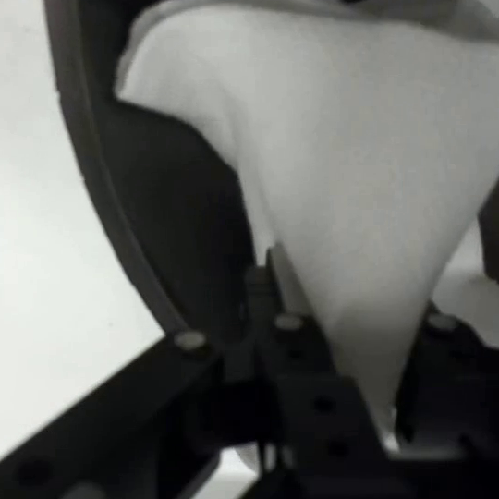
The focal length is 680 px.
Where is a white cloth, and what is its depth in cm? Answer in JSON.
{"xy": [363, 134], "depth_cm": 14.2}
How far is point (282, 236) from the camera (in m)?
0.152
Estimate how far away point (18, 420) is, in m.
0.285
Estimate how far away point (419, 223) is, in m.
0.139
